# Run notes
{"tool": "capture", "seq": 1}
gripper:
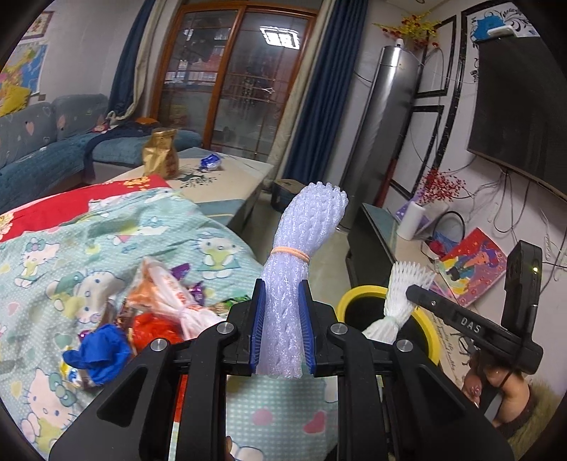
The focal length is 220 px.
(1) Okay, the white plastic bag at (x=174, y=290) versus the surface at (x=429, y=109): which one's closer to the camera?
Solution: The white plastic bag at (x=174, y=290).
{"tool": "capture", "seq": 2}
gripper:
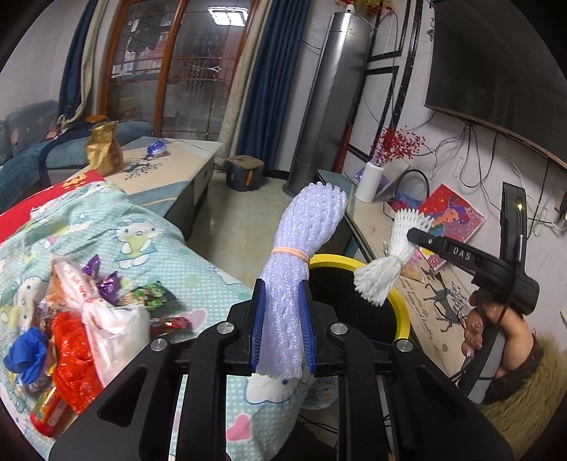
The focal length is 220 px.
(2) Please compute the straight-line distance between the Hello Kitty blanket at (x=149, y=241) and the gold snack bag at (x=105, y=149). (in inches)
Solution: Approximately 31 in.
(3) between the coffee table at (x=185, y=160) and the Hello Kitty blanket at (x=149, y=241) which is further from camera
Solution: The coffee table.
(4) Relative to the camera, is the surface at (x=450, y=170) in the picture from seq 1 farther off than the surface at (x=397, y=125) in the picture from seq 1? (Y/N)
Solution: N.
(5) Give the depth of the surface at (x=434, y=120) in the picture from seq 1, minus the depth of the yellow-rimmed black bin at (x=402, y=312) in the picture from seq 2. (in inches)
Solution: 31 in.
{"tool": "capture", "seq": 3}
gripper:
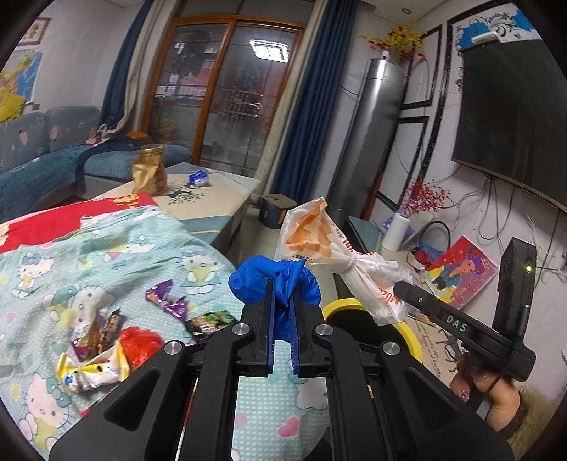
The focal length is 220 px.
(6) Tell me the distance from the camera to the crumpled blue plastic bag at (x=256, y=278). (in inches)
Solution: Approximately 5 in.
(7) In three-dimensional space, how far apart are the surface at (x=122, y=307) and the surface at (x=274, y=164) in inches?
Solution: Approximately 76 in.
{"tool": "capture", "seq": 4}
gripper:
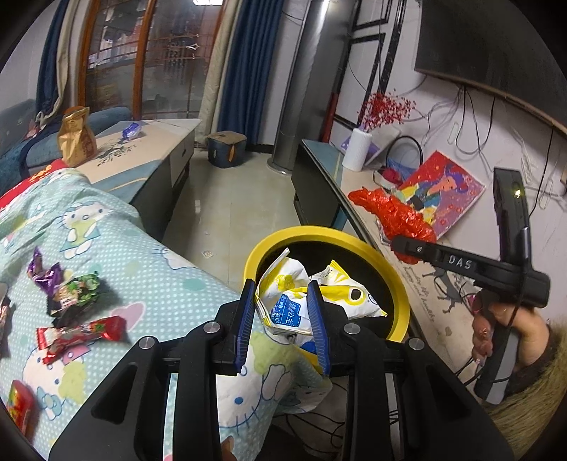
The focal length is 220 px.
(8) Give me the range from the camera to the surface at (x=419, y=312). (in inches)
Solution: Approximately 15 in.
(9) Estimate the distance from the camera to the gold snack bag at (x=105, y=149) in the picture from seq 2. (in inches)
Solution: Approximately 26 in.
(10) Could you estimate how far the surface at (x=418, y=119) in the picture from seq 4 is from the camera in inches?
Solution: Approximately 30 in.
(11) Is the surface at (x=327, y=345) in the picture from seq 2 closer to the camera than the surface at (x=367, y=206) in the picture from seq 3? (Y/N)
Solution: Y.
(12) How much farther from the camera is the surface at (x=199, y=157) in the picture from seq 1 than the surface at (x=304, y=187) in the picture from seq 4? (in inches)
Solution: 10 in.
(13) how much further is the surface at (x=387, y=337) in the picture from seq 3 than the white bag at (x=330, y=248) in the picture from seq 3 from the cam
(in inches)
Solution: Approximately 10 in.
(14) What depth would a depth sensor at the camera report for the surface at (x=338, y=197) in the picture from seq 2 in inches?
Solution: Approximately 6 in.
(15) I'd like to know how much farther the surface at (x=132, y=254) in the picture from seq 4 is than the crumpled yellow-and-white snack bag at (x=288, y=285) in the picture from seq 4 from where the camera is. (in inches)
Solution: Approximately 3 in.
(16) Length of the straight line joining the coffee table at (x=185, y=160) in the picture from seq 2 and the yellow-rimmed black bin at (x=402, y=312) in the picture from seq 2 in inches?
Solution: Approximately 45 in.
